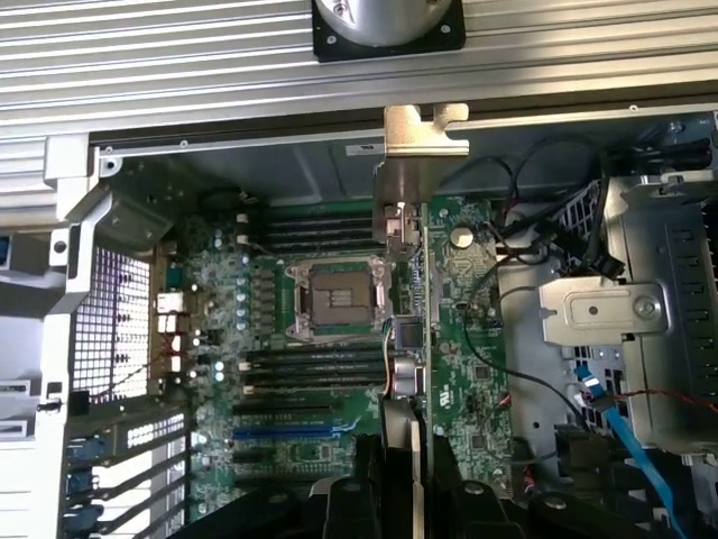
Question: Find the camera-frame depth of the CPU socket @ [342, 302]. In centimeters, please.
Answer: 40.5cm

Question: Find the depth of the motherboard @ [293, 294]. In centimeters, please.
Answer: 41.1cm

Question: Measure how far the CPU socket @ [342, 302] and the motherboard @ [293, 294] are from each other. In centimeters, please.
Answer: 4.7cm

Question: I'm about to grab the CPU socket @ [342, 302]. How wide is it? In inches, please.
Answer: 3.4in

